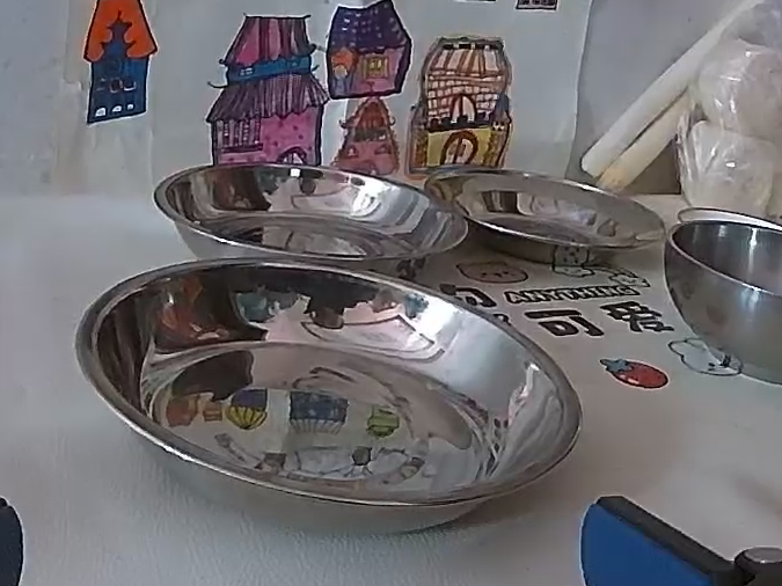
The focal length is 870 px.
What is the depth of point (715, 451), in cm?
30.1
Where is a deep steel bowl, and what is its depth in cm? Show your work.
Pixel: (365, 222)
Opposite edges: (155, 201), (468, 232)
Size in the image = sqrt((468 - 155)^2 + (232 - 201)^2) = 315 px
Real size ≈ 16.2 cm
Depth = focal length * real size / size in the image = 870 * 16.2 / 315 = 44.7 cm
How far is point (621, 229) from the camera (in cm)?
54.0
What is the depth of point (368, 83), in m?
0.562
